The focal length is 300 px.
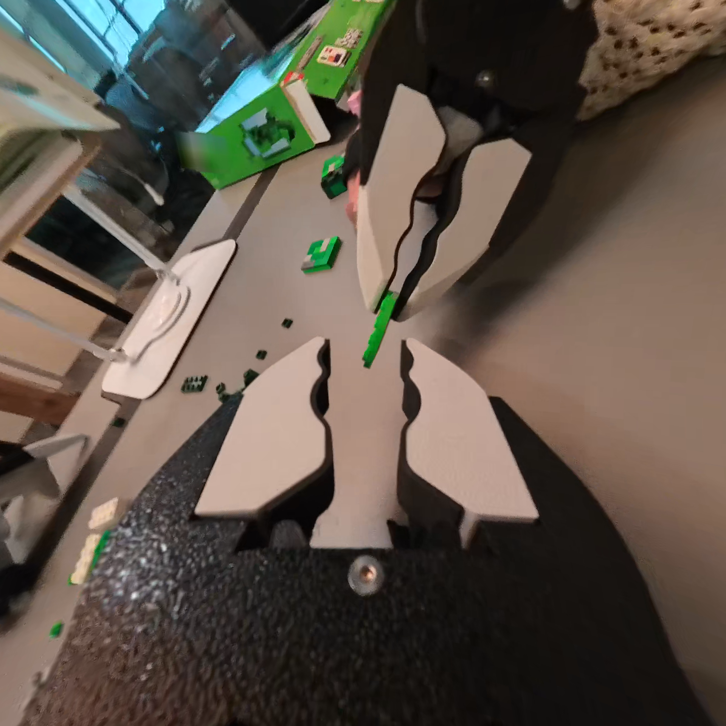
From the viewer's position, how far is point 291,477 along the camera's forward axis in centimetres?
6.9

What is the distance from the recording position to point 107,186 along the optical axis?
8.802 ft

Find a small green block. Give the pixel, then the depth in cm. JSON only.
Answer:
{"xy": [334, 179], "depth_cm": 30.8}

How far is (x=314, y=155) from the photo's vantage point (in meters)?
0.405

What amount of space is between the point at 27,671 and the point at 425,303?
0.390 metres

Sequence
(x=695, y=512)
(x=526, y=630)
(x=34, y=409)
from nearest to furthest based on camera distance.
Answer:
(x=526, y=630) < (x=695, y=512) < (x=34, y=409)

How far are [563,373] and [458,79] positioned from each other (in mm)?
131

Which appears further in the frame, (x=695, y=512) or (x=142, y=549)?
(x=695, y=512)

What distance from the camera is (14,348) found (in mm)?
2594

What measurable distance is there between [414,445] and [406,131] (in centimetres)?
12.9

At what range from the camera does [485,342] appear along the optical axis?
163mm

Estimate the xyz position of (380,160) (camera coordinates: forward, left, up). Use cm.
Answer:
(13.0, -0.8, 8.6)

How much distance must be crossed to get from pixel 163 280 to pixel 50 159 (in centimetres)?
18.8

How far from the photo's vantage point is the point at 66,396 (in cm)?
185.8

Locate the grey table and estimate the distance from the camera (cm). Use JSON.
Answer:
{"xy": [589, 353], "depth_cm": 13.5}

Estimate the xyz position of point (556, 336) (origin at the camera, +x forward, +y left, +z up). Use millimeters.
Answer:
(146, -93, 13)

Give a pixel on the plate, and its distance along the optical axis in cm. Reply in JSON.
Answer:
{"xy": [379, 330], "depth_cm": 13.8}

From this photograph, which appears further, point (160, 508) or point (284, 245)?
point (284, 245)

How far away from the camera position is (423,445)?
0.077 m

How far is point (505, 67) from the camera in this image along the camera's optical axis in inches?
4.85

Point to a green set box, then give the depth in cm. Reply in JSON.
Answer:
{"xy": [267, 129], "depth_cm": 41.2}
